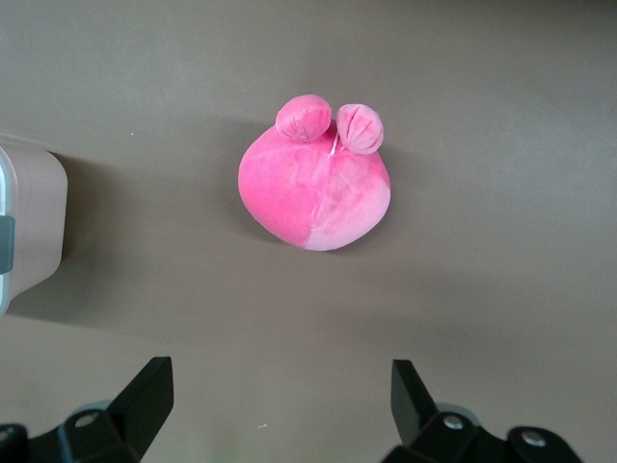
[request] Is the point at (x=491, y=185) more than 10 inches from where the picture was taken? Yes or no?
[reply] Yes.
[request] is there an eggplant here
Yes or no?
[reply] No.
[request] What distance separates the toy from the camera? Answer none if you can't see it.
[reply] 15.7 inches.
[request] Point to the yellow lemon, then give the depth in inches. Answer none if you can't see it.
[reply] none
